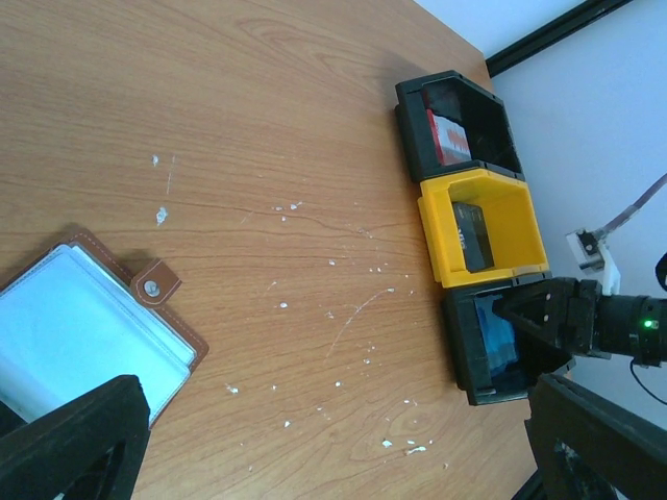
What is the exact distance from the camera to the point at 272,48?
0.378 metres

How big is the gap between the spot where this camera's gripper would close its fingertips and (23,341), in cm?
16.9

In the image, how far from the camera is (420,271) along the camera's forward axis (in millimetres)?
456

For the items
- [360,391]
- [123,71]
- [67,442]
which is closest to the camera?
[67,442]

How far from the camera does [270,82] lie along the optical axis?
364mm

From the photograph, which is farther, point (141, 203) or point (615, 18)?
point (615, 18)

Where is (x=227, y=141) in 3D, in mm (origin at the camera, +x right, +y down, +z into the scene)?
(-79, -85, 314)

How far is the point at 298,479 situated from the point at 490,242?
42.3 cm

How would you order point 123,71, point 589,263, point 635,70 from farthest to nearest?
point 635,70
point 589,263
point 123,71

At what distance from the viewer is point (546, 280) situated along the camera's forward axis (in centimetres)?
41.2

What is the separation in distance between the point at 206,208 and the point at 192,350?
0.099m

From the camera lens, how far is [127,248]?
24.2 centimetres

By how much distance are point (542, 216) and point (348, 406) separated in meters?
0.630

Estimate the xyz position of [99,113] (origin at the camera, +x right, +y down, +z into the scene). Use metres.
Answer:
(-0.143, -0.086, 0.250)

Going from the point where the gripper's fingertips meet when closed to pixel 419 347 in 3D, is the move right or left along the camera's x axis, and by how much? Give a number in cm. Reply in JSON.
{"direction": "right", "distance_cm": 9.0}

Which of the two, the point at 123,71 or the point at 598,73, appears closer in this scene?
the point at 123,71

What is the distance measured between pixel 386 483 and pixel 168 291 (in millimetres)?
245

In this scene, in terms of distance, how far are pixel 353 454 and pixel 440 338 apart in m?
0.176

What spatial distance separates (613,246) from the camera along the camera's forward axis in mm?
702

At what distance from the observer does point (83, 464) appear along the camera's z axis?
0.258 ft

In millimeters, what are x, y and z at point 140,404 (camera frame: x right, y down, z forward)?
(-47, 38, 100)

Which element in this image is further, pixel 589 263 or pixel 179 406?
pixel 589 263

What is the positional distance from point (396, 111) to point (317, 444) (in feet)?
1.271

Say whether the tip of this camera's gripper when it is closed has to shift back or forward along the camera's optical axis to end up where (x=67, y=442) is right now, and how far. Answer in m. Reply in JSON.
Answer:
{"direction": "back", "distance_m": 0.023}

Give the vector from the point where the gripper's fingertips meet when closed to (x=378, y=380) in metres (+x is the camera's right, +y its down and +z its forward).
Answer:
(0.042, 0.081, 0.269)

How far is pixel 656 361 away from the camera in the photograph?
35.0 cm

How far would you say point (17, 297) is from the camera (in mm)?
189
